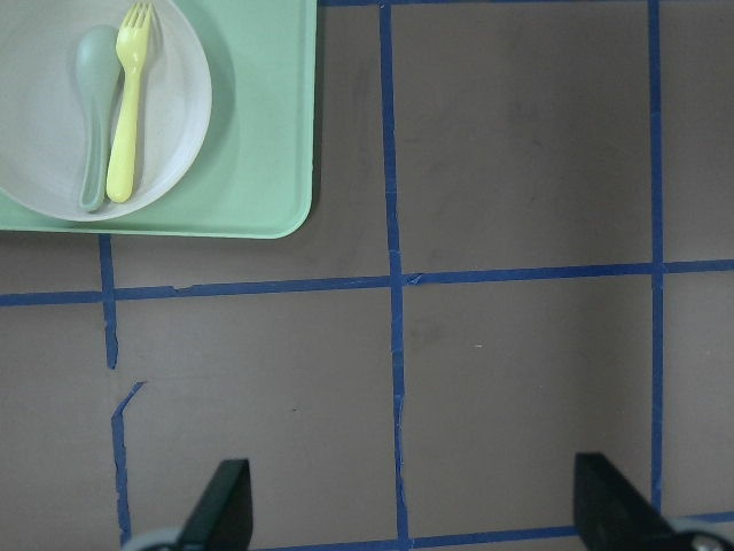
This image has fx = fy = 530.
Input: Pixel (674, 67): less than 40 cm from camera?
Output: No.
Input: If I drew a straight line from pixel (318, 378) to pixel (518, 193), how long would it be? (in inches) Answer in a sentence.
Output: distance from pixel (318, 378) to pixel (518, 193) is roughly 9.5 in
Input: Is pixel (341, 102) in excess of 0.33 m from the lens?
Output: Yes.
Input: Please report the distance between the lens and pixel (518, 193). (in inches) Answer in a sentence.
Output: Pixel (518, 193) is at a depth of 18.6 in.
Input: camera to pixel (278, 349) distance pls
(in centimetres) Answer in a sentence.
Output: Relative to the camera, pixel (278, 349) sits at a depth of 46.9 cm.
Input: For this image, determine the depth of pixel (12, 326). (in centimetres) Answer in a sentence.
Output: The distance between the lens and pixel (12, 326) is 44.9 cm.
